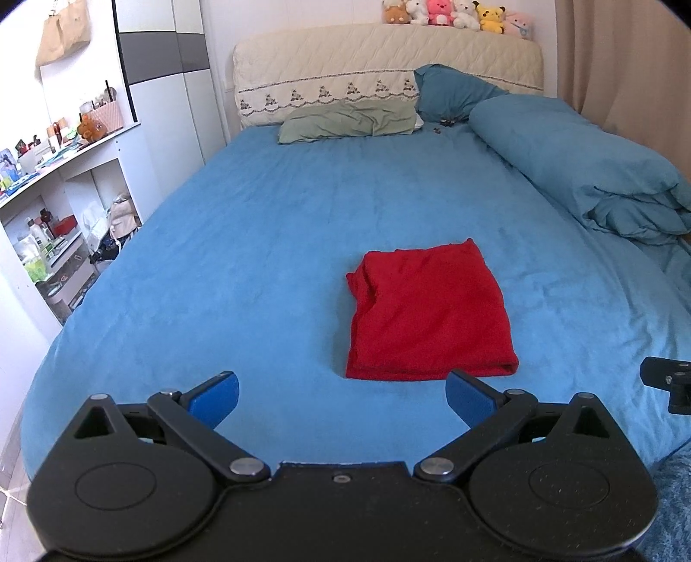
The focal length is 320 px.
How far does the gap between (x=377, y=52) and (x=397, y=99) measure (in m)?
0.323

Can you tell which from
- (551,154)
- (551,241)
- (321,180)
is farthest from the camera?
(321,180)

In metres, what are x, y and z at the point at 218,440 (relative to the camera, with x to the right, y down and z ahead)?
(-0.031, 0.035, 0.069)

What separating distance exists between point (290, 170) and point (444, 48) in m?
1.179

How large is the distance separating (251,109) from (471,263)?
5.203 feet

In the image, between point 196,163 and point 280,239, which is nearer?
point 280,239

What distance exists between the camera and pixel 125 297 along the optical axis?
53.2cm

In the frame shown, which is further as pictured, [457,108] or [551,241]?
[457,108]

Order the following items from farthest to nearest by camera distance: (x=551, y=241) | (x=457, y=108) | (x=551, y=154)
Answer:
(x=457, y=108) > (x=551, y=154) > (x=551, y=241)

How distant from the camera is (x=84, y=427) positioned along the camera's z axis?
0.064 meters

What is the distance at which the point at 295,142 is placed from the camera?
1.253 metres

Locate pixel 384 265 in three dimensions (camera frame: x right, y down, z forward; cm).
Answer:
(6.7, -5.6, 52.6)

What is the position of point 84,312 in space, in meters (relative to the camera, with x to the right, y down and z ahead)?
(-0.537, 0.028, 0.504)

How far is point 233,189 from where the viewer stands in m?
0.897

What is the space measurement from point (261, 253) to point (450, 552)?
2.002 ft

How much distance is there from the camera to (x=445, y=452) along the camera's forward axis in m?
0.065

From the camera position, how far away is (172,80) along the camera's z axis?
41.95 inches

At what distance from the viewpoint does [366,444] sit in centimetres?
31.3

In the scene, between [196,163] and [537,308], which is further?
[196,163]

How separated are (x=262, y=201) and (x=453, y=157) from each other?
2.086 ft

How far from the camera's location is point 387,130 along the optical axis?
1218mm

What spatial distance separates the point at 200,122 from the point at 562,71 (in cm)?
182.6

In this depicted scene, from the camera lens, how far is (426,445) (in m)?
0.303
